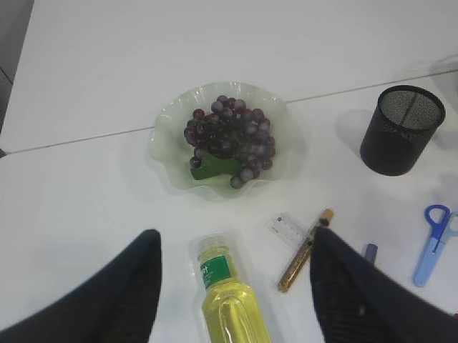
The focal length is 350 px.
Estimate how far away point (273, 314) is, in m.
0.418
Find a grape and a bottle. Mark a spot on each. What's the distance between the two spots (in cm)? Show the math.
Grape: pixel (197, 114), depth ≈ 53.8 cm
Bottle: pixel (234, 321), depth ≈ 37.3 cm
Offset in the image plane ≈ 24.5 cm
Depth offset = 53.8 - 37.3 = 16.5 cm
Total distance = √(offset in the image plane² + depth offset²) = √(24.5² + 16.5²) = 29.5 cm
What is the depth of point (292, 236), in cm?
47.0
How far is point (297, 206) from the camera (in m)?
0.499
